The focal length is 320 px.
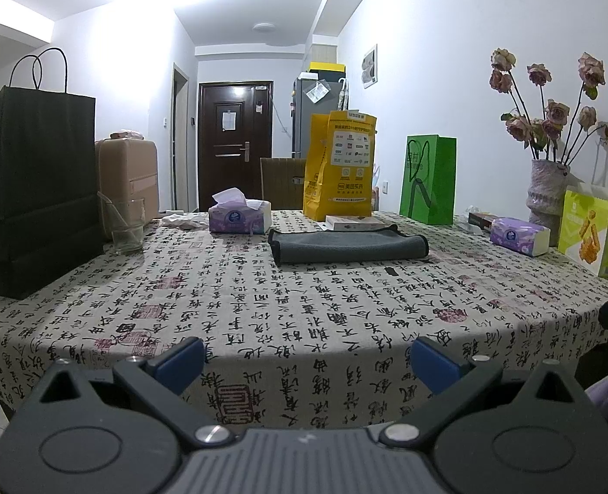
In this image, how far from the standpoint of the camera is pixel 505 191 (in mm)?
1043

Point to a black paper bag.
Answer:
(32,188)

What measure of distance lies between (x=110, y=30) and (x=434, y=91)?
2.999 m

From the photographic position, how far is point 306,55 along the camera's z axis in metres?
4.061

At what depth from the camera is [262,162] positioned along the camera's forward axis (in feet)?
5.089

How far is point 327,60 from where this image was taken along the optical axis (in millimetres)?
3617

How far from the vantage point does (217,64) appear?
14.389ft

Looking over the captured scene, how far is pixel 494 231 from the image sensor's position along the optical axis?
707 mm

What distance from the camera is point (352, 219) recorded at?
82.1cm

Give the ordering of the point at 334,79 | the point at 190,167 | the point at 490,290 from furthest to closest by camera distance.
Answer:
1. the point at 190,167
2. the point at 334,79
3. the point at 490,290

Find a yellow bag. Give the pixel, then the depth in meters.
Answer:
(341, 166), 0.840 meters

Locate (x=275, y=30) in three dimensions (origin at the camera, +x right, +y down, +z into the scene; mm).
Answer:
(-391, -2926, 3655)

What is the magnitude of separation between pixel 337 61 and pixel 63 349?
163.58 inches

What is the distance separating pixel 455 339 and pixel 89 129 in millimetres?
687

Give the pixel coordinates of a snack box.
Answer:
(590, 227)

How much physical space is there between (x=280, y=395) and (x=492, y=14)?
1.491 meters

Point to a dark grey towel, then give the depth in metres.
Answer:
[347,246], 0.555 metres

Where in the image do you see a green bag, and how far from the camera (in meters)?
(427, 179), 0.894 meters

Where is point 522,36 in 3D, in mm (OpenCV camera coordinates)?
(779, -774, 784)

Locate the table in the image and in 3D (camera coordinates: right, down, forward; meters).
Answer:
(267, 309), at (-0.044, 0.074, 0.381)

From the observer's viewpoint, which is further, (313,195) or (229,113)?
(229,113)

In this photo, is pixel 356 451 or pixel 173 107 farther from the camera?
pixel 173 107

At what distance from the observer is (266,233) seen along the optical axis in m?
0.746
